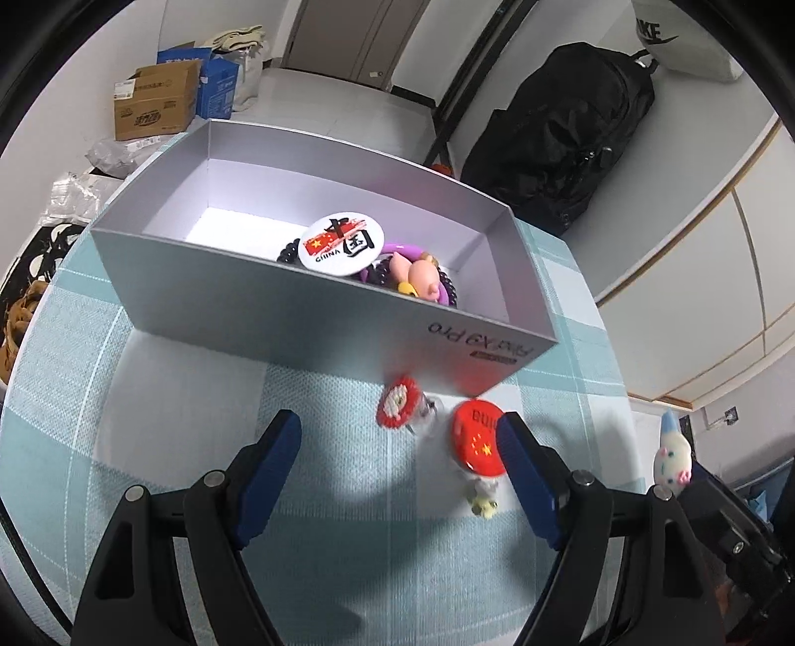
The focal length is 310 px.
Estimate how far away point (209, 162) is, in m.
0.13
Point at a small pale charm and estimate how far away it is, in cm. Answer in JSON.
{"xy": [485, 500], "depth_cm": 12.4}
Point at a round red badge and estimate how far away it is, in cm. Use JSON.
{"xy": [477, 445], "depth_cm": 13.6}
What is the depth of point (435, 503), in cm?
12.1
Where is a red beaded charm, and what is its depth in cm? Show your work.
Pixel: (398, 408)
Edges: (383, 428), (414, 379)
Span in pixels = √((414 − 383)² + (428 − 379)²) = 58 px
True span ≈ 2.4 cm
Depth = focal length × true span ÷ span in pixels = 310 × 2.4 ÷ 58 = 12.8 cm
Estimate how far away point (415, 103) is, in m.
1.77
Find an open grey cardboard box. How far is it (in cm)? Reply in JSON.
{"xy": [308, 318], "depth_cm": 9.8}
